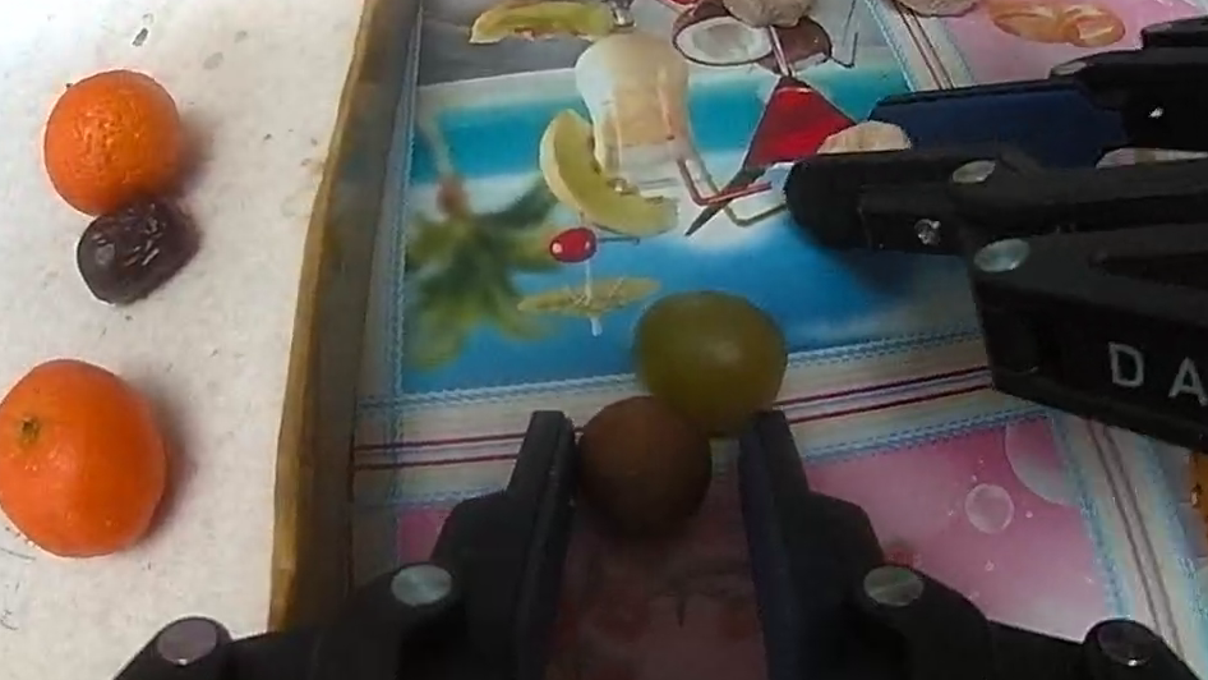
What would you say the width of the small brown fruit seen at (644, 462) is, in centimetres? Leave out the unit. 2.2
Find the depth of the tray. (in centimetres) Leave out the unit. 13.5
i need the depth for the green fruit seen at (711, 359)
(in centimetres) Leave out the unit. 12.2
